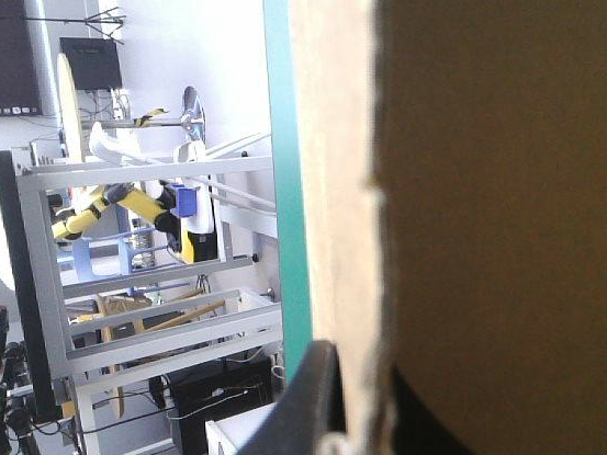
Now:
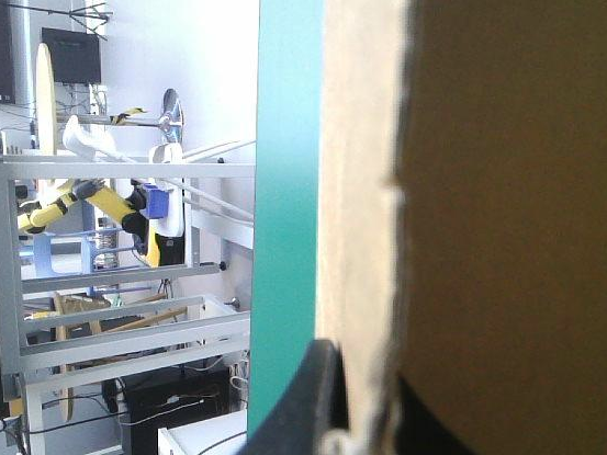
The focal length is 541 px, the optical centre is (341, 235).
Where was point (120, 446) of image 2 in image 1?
[171, 440]
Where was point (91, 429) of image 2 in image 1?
[142, 425]
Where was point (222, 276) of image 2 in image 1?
[255, 268]
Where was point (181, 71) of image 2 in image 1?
[198, 69]
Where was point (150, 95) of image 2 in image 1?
[171, 95]
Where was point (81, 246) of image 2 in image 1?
[118, 248]
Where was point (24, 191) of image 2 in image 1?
[59, 199]
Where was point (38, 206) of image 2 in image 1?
[73, 213]
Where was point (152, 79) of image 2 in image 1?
[170, 79]
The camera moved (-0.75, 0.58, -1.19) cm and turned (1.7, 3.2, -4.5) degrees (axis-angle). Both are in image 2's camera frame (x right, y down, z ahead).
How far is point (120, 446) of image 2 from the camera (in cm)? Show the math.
Match in image 1: (171, 440)
Lens distortion: small
Without the rotation = (171, 440) rotated by (-1.7, -3.2, 4.5) degrees = (118, 447)
Parallax in x = 118 - 120 = -2 px, too small to triangulate
Depth ~ 275.1 cm
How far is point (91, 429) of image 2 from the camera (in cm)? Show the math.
Match in image 1: (142, 425)
Lens distortion: small
Without the rotation = (142, 425) rotated by (-1.7, -3.2, 4.5) degrees = (89, 430)
Parallax in x = 89 - 91 = -2 px, too small to triangulate
Depth ~ 275.3 cm
